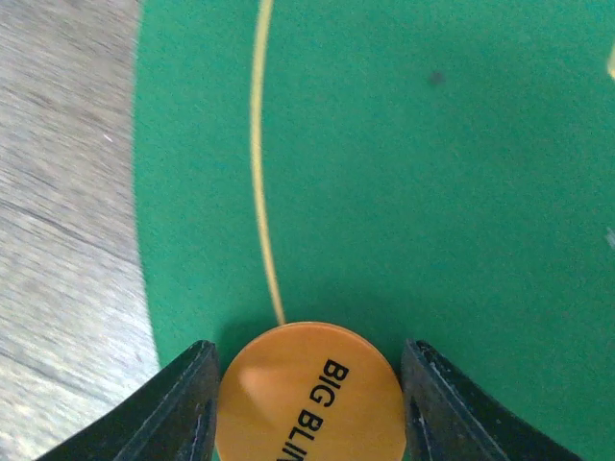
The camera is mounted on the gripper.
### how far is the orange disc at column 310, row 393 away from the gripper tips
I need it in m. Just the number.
0.007

